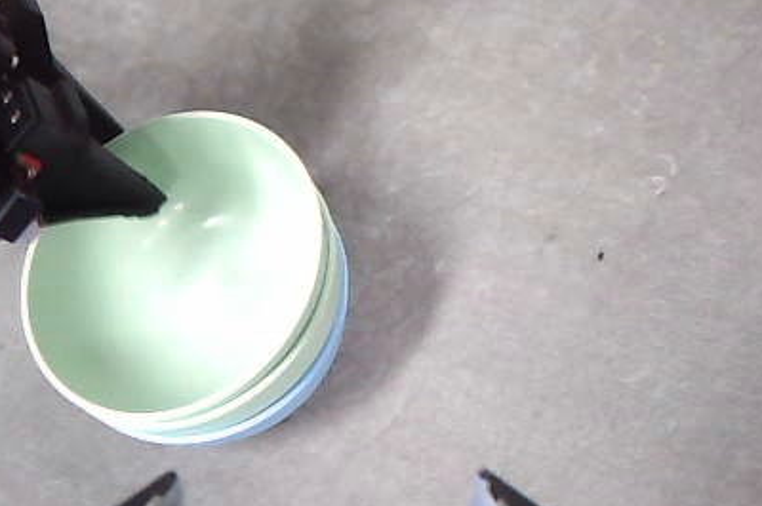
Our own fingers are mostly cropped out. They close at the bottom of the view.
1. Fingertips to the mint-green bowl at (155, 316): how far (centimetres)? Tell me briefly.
Around 28.5 cm, I'd say.
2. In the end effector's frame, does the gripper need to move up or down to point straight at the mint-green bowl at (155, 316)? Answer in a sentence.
You'd move down.
